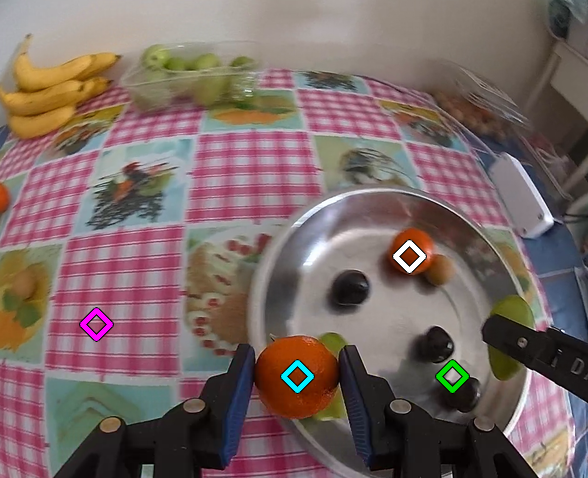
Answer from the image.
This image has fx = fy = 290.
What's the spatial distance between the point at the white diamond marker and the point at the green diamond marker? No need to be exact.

4 in

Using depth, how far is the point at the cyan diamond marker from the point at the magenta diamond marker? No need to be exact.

7 in

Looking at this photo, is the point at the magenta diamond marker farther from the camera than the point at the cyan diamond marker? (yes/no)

yes

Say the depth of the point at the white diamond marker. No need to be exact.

8 in

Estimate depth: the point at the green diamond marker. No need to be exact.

7 in

